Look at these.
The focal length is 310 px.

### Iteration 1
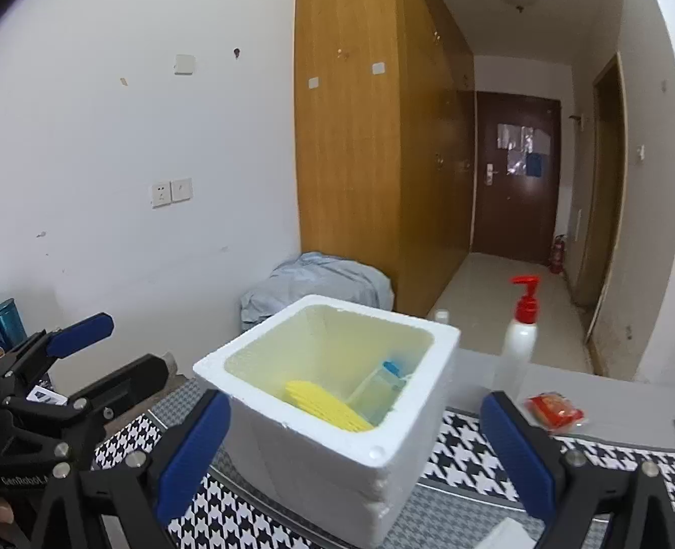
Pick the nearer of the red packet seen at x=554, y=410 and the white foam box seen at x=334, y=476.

white foam box


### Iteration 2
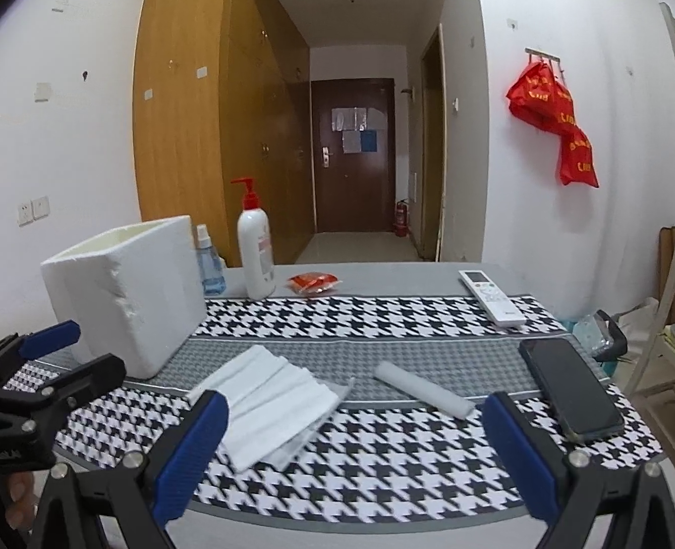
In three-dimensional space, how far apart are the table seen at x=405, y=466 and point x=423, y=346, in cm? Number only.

17.4

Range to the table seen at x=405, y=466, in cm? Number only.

20.2

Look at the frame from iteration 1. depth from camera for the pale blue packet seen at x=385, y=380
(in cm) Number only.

29.3


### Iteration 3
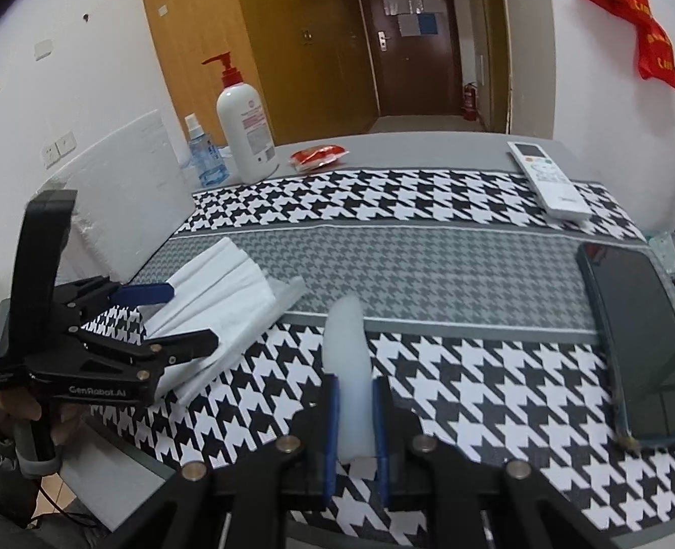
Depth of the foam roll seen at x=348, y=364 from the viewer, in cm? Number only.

13.7

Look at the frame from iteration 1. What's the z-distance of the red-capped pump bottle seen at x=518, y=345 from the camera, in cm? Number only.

29.6


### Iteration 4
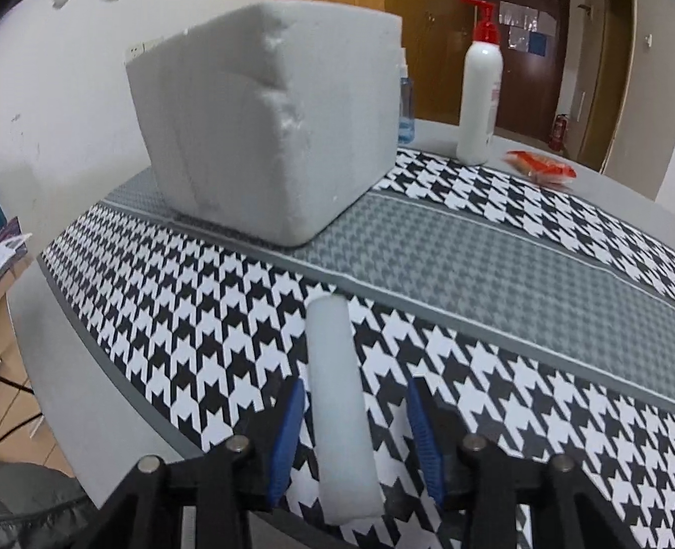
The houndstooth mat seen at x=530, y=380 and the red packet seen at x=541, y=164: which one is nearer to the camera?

houndstooth mat

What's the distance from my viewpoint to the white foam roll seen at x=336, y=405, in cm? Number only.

12.4

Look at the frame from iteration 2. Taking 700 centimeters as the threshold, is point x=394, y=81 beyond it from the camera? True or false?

False

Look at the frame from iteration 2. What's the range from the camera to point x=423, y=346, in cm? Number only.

35.6

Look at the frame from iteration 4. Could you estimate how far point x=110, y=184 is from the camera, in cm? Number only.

88.3

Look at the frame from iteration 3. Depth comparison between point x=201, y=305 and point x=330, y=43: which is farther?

point x=330, y=43

